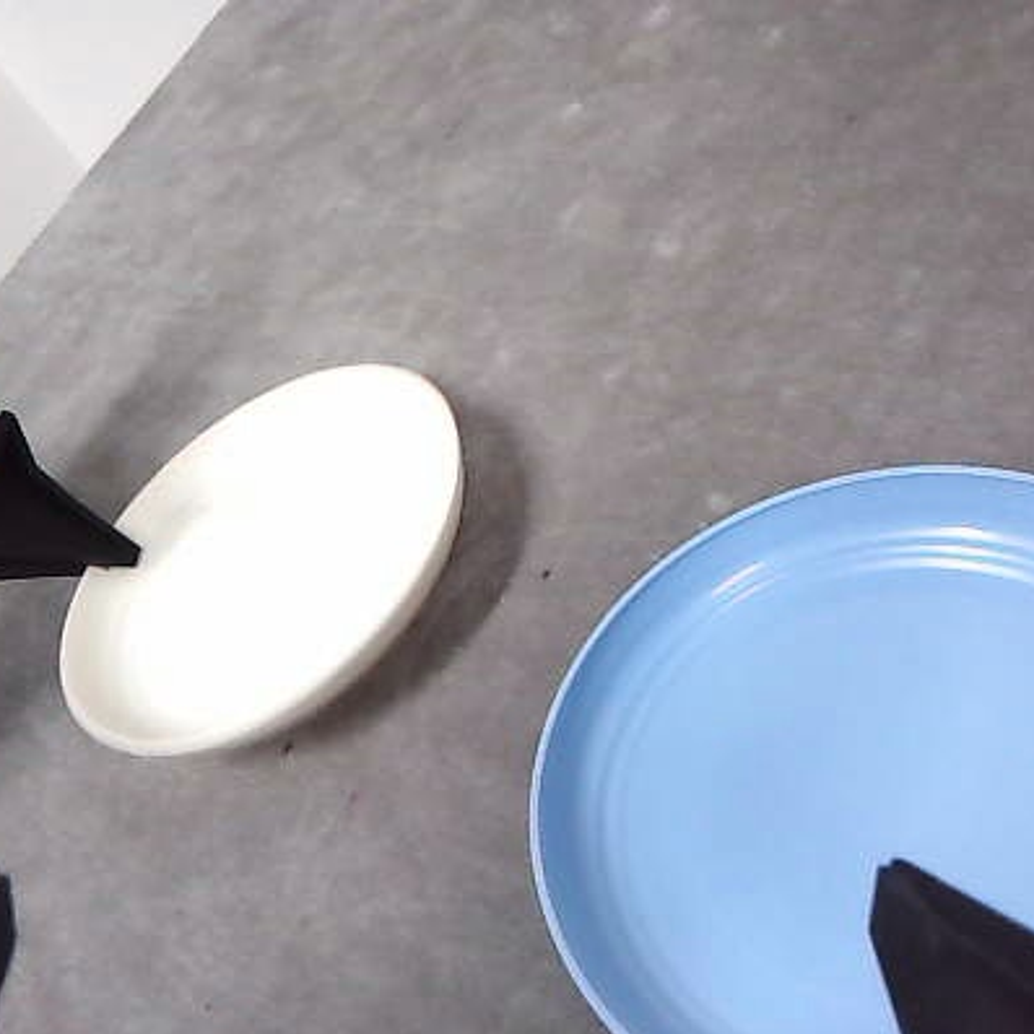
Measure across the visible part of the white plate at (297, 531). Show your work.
Real size ~ 19.4 cm
Edges: (87, 732), (446, 401)
Apparent size = sqrt((446 - 87)**2 + (732 - 401)**2) = 488 px
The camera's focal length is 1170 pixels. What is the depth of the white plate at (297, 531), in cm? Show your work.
Depth = focal length * real size / apparent size = 1170 * 19.4 / 488 = 46.5 cm
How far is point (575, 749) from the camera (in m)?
0.371
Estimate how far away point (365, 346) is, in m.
0.570
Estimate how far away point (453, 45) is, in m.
0.682
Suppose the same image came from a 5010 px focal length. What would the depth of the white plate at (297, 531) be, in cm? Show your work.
Depth = focal length * real size / apparent size = 5010 * 19.4 / 488 = 199.2 cm
